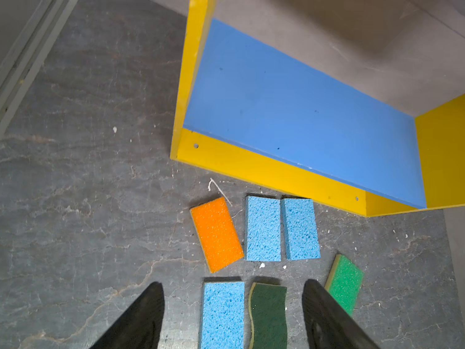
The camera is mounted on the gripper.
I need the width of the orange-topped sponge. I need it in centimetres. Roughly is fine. Somewhere near 7 centimetres.
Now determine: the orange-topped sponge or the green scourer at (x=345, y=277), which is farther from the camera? The green scourer is the farther one.
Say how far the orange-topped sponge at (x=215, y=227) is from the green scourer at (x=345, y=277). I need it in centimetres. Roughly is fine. Around 31 centimetres, point to point.
